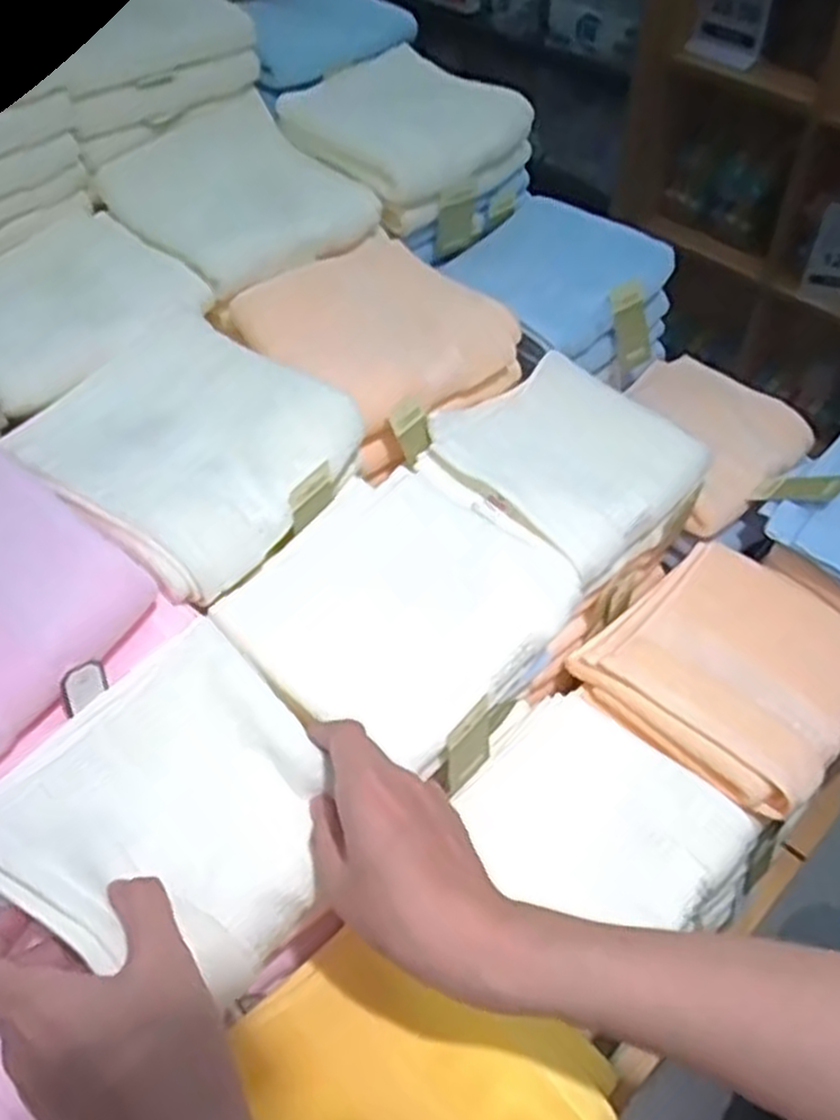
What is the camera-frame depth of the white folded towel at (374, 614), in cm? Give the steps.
Edges: (294, 711), (506, 515)
Actual size across the view: about 20.2 cm
Size in the image = sqrt((506 - 294)^2 + (711 - 515)^2) = 289 px
Focal length: about 890 px
Distance = focal length * actual size / size in the image = 890 * 20.2 / 289 = 62.2 cm
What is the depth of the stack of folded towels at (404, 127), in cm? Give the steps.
Edges: (384, 216), (530, 103)
Actual size across the view: about 17.9 cm
Size in the image = sqrt((530 - 384)^2 + (216 - 103)^2) = 185 px
Distance = focal length * actual size / size in the image = 890 * 17.9 / 185 = 86.1 cm
